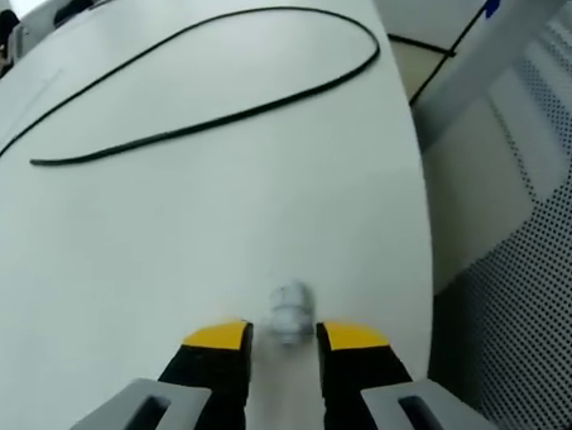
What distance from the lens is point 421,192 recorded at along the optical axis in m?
0.180

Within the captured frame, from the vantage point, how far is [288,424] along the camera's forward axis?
0.362ft

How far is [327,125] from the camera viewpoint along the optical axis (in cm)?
21.2

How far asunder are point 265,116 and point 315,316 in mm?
163

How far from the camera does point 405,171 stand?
0.621 ft

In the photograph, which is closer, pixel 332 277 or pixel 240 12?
pixel 332 277

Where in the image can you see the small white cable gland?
(289, 311)

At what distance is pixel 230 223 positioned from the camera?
0.168 metres

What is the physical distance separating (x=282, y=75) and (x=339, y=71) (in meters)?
0.063

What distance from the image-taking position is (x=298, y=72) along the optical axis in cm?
25.3

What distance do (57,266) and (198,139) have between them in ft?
0.517

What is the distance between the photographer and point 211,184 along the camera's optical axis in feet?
0.600

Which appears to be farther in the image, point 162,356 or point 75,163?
point 75,163

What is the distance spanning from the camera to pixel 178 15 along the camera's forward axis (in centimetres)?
38.0

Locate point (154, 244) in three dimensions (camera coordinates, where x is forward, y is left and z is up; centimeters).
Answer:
(16.0, 8.6, -2.0)

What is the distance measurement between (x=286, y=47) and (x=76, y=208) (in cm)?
29.0

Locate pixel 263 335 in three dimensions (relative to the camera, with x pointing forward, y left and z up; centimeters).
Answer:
(13.5, 1.2, -6.6)

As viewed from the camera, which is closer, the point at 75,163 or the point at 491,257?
the point at 491,257

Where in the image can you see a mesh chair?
(557, 213)
